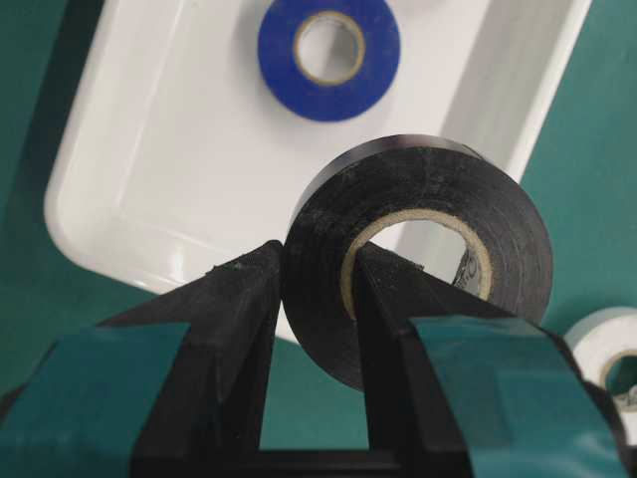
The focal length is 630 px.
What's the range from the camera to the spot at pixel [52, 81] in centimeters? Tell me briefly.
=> The depth is 35.5 centimeters.
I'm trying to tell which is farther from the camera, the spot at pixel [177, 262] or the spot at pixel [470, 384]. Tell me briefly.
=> That's the spot at pixel [177, 262].
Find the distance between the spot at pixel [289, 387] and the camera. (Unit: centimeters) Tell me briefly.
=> Roughly 37.8 centimeters from the viewpoint.
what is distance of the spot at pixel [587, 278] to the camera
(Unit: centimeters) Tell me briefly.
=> About 36.8 centimeters from the camera.
